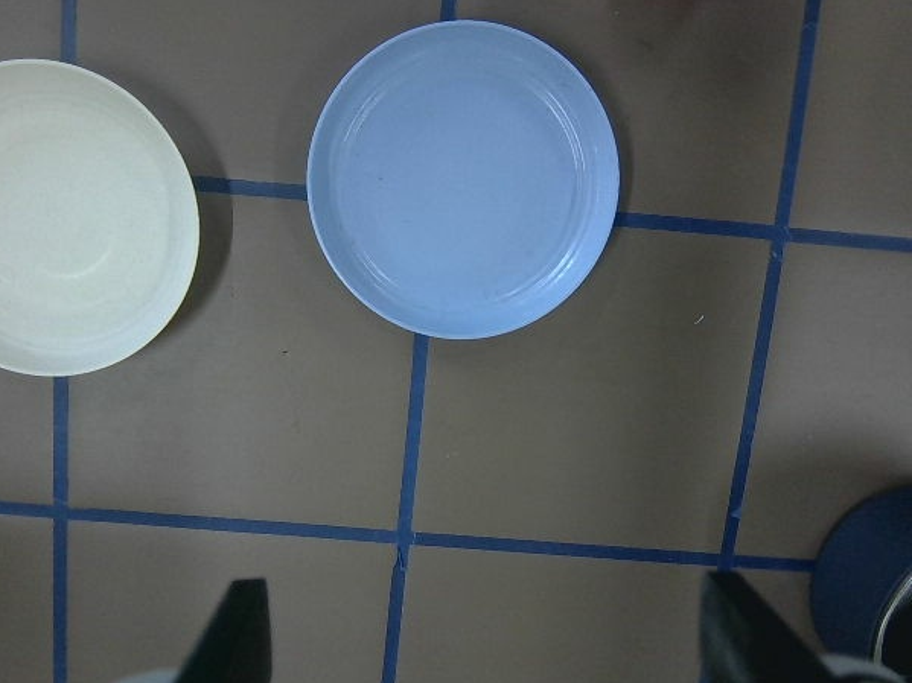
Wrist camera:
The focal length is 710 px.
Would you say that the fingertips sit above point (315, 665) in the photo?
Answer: Yes.
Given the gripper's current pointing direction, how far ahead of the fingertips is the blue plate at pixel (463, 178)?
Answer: Approx. 33.1cm.
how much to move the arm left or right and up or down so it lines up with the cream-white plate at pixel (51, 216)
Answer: Left by 26.5cm, up by 10.2cm.
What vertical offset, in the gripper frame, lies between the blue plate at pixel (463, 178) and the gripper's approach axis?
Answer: Up by 12.8cm.
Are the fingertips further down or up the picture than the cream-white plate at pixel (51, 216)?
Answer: Down.
